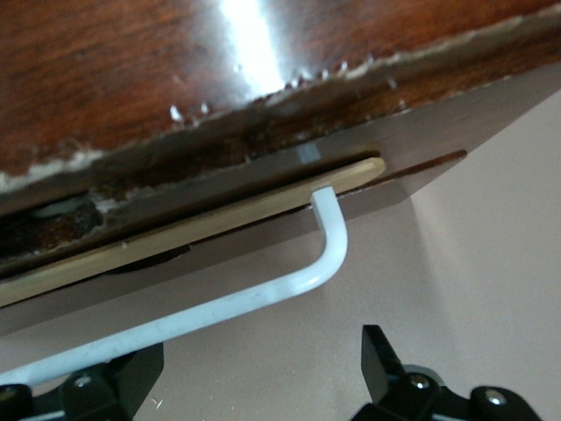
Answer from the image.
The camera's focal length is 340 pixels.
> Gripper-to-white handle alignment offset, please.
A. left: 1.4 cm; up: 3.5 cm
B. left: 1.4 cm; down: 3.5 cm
A.
